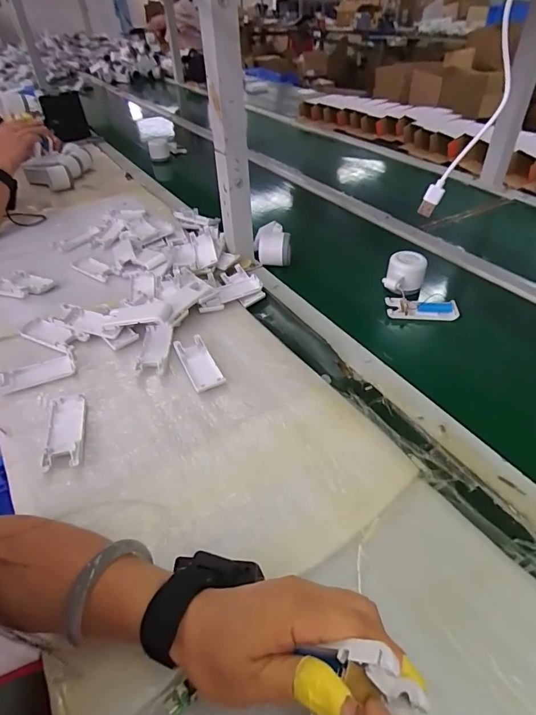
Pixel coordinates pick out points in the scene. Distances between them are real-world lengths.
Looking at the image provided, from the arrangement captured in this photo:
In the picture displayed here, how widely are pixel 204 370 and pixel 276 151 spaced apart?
124.3 cm

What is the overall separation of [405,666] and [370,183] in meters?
1.42

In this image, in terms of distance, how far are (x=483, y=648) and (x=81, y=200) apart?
114.8cm

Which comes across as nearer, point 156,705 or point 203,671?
point 203,671

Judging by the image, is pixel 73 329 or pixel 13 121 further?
pixel 13 121

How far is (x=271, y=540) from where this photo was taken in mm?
369

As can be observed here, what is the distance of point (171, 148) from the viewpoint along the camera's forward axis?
1.25 metres

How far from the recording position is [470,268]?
71.5 cm

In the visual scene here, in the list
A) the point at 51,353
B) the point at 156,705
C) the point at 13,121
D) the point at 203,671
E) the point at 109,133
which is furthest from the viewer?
the point at 109,133

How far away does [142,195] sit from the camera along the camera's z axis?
3.463 ft

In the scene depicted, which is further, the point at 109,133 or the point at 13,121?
the point at 109,133

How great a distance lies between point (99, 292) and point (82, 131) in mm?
980

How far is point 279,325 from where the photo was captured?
60.1 centimetres

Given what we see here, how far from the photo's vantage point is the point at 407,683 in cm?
21.6

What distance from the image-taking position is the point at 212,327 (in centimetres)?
62.3

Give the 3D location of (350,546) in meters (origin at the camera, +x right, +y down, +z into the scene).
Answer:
(0.074, 0.168, 0.373)

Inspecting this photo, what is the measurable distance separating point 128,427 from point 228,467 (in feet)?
0.46

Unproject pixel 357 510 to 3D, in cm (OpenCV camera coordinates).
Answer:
(8.4, 14.4, 39.4)

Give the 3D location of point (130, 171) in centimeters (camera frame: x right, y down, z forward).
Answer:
(-38.6, -52.2, 117.4)

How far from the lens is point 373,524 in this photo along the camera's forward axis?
1.266 feet

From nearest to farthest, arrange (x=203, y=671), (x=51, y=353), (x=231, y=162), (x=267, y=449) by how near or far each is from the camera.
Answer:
(x=203, y=671) < (x=267, y=449) < (x=51, y=353) < (x=231, y=162)

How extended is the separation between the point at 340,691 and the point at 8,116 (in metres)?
1.16

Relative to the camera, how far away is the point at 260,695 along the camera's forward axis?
0.716 ft
